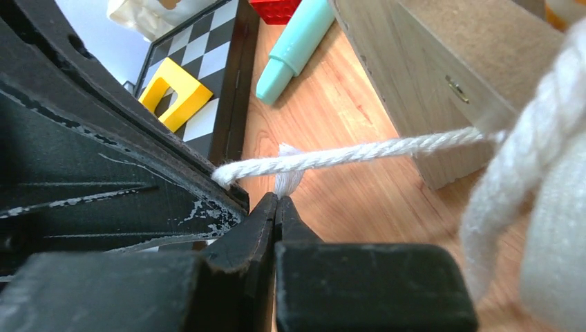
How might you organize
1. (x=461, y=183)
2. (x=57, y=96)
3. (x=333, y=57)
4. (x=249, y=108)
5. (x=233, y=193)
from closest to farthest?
(x=57, y=96) < (x=233, y=193) < (x=461, y=183) < (x=333, y=57) < (x=249, y=108)

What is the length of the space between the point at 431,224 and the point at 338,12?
12.9 cm

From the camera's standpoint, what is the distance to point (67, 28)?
9.4 centimetres

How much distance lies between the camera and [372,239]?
0.568 feet

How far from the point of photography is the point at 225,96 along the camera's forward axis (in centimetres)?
26.1

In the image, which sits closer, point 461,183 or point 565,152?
point 565,152

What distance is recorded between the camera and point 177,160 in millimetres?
99

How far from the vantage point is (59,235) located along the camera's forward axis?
0.10 metres

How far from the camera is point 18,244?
93 millimetres

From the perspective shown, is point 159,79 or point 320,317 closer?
point 320,317

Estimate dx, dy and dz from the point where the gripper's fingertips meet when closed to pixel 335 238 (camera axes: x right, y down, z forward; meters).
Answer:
(0.034, 0.028, 0.036)

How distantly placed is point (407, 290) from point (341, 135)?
190 millimetres

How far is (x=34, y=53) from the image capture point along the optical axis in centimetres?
7.6

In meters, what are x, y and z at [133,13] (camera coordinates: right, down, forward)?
(-0.187, -0.180, 0.351)

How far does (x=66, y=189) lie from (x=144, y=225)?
0.03 metres

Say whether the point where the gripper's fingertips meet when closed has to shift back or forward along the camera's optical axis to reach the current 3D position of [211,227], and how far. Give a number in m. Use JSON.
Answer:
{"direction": "back", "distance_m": 0.042}

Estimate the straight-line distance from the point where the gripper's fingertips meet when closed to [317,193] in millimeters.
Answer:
63

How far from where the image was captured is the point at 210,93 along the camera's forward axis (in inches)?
10.20

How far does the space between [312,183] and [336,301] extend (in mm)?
182

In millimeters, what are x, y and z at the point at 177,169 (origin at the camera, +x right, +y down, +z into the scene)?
(-36, 2, 94)

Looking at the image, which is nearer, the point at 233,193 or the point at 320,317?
the point at 320,317

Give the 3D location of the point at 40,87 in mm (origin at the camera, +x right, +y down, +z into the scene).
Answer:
(-62, -19, 73)

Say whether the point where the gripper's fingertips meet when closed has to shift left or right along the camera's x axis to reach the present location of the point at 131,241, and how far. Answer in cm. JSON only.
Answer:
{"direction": "left", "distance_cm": 4.9}

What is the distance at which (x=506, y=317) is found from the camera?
0.13 metres

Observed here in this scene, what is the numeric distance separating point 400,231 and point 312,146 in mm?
90

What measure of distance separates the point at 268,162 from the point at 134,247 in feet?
0.18

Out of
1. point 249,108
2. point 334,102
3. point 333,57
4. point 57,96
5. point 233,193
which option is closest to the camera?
point 57,96
